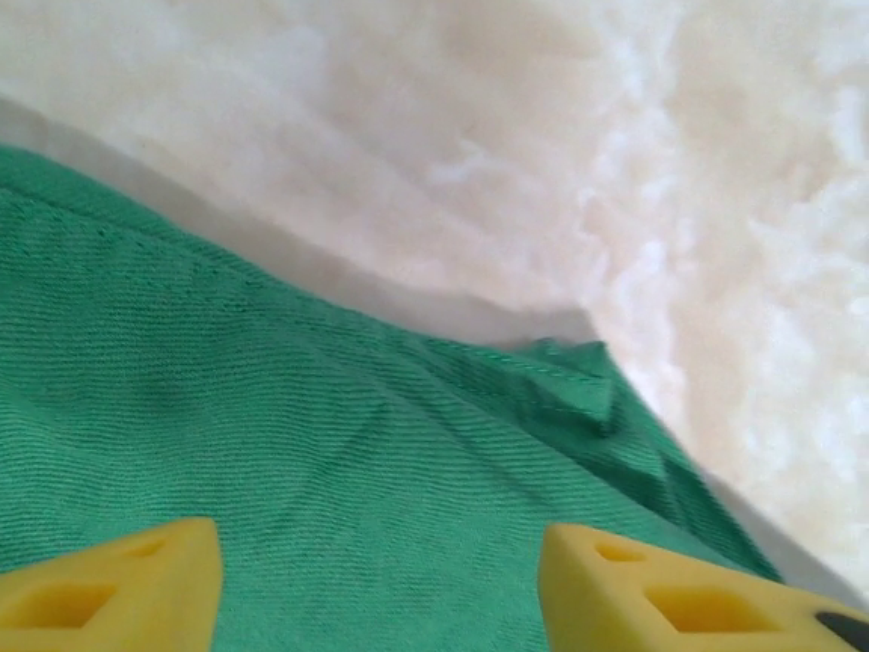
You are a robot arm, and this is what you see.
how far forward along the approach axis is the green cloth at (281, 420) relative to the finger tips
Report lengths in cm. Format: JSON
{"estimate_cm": 4.5}
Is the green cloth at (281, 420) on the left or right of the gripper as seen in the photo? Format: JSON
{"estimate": "left"}
